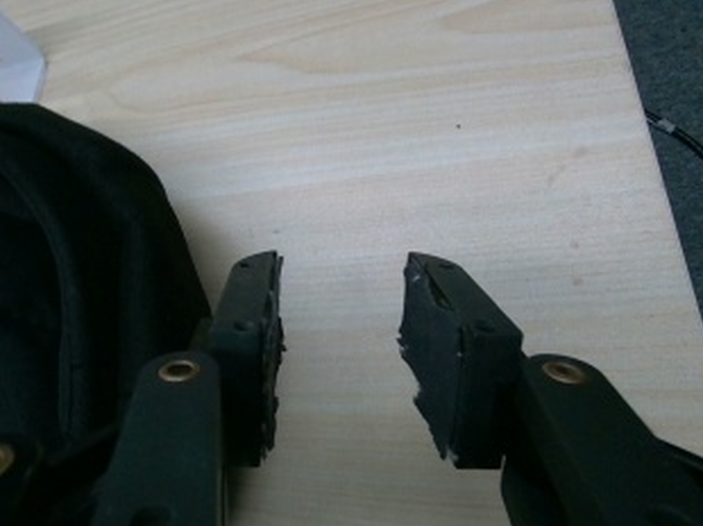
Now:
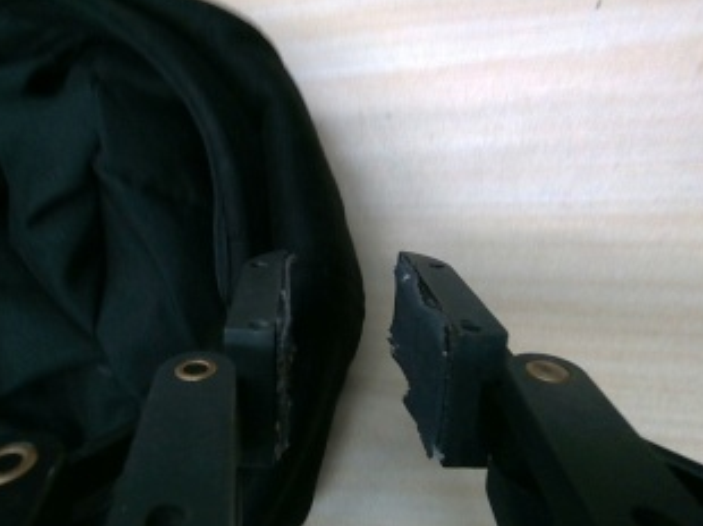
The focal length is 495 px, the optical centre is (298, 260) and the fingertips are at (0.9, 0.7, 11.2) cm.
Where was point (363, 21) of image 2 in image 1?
[254, 144]
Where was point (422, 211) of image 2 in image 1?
[307, 326]
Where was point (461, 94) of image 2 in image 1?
[342, 209]
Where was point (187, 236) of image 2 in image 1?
[40, 363]
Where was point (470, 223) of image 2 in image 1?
[354, 336]
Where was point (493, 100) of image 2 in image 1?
[371, 215]
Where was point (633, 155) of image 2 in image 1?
[501, 262]
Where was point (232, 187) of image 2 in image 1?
[81, 311]
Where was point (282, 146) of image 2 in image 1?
[134, 270]
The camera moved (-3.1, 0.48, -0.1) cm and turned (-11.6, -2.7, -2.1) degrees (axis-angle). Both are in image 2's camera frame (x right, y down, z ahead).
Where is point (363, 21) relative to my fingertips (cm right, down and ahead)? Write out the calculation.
In image 1: (254, 144)
Lens distortion: small
Without the rotation = (254, 144) rotated by (11.6, 2.7, 2.1) degrees = (282, 31)
Shift in x = 282 − 363 = -81 px
Pixels from centre = 282 − 298 = -16 px
Depth = (focal length × move right − pixels from centre × move ahead) ÷ shift = (495 × (-3.1) − (-16) × (-0.1)) ÷ (-81) = (-1534.5 − 1.6) ÷ (-81) = -1536.1 ÷ (-81) = 19.0 cm
Right of the camera = (x − centre x) × depth ÷ focal length = (363 − 298) × 19.0 ÷ 495 = 2.5 cm
Down from the camera = (y − centre y) × depth ÷ focal length = (21 − 260) × 19.0 ÷ 495 = -9.2 cm
From the fingertips = (right, down, depth) − fingertips = (2.5, -9.2, 19.0) − (0.9, 0.7, 11.2) = (1.6, -9.9, 7.8) cm
Between the fingers? no
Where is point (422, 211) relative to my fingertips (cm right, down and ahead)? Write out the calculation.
In image 1: (307, 326)
Lens distortion: small
Without the rotation = (307, 326) rotated by (11.6, 2.7, 2.1) degrees = (330, 226)
Shift in x = 330 − 422 = -92 px
Pixels from centre = 330 − 298 = 32 px
Depth = (focal length × move right − pixels from centre × move ahead) ÷ shift = (495 × (-3.1) − 32 × (-0.1)) ÷ (-92) = (-1534.5 − (-3.2)) ÷ (-92) = -1531.3 ÷ (-92) = 16.6 cm
Right of the camera = (x − centre x) × depth ÷ focal length = (422 − 298) × 16.6 ÷ 495 = 4.2 cm
Down from the camera = (y − centre y) × depth ÷ focal length = (211 − 260) × 16.6 ÷ 495 = -1.6 cm
From the fingertips = (right, down, depth) − fingertips = (4.2, -1.6, 16.6) − (0.9, 0.7, 11.2) = (3.3, -2.3, 5.4) cm
Between the fingers? no
